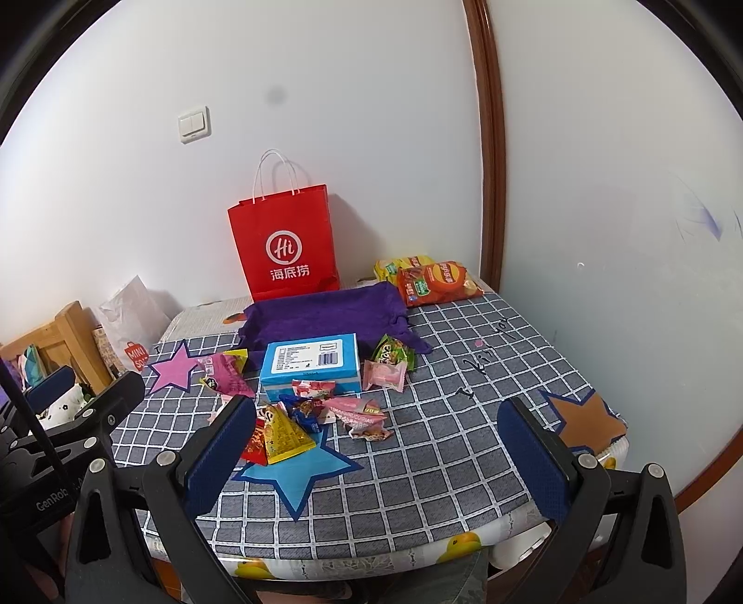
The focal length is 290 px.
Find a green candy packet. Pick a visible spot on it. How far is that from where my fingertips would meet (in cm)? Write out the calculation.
Where the fingertips would meet: pixel (379, 394), depth ≈ 12.9 cm
Green candy packet: pixel (392, 351), depth ≈ 46.8 cm
Forward = object depth - fingertip depth = 46.8 - 12.9 = 33.9 cm
Right of the fingertips ≈ 2.4 cm
Down from the fingertips ≈ 2.2 cm
Total distance = √(forward² + right² + down²) = √(33.9² + 2.4² + 2.2²) = 34.1 cm
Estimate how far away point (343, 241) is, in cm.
76.4
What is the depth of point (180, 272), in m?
0.692
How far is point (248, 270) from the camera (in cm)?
63.4
